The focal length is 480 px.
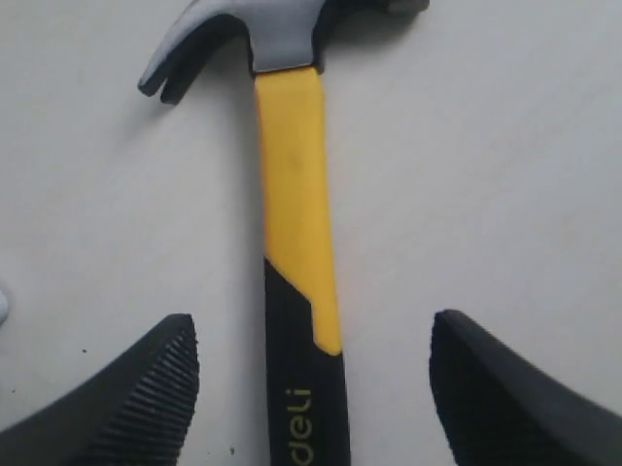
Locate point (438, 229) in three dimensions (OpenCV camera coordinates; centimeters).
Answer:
(4.8, 0.5, 18.0)

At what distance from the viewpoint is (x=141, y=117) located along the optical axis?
0.681 feet

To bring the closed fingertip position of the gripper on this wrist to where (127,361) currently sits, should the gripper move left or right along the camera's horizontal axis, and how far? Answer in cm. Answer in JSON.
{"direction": "left", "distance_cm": 3.6}

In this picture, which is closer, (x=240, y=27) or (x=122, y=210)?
(x=240, y=27)

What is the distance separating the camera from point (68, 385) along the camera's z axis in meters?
0.218

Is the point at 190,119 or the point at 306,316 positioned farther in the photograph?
the point at 190,119

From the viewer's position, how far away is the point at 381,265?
185 millimetres

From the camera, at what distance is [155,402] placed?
9.1 centimetres

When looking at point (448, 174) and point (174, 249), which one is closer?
point (448, 174)

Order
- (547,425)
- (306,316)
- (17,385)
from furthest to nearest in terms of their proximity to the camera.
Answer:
(17,385) → (306,316) → (547,425)

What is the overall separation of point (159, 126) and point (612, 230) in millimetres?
178

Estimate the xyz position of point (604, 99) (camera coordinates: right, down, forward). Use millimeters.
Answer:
(102, -40, 167)

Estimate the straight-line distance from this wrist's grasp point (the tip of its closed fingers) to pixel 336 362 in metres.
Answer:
0.052

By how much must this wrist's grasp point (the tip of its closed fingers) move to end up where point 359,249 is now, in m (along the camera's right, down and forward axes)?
(0.018, -0.020, 0.067)

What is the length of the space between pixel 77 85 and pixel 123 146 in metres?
0.035

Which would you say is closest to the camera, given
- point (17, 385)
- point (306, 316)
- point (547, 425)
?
point (547, 425)

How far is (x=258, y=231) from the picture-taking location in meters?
0.196

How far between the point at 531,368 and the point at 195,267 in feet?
0.476

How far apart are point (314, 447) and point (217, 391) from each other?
5.5 cm

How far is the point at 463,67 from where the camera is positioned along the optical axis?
0.580ft

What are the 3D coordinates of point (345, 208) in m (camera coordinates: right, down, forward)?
(0.014, -0.003, 0.188)

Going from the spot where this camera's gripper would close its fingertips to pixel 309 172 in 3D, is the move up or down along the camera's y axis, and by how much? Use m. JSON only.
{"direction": "up", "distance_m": 0.049}

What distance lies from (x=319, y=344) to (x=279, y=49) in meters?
0.104

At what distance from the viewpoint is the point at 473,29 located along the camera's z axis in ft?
0.577

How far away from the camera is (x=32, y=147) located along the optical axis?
8.67 inches

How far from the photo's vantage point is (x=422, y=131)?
0.180 meters

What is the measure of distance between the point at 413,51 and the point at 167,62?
0.092m
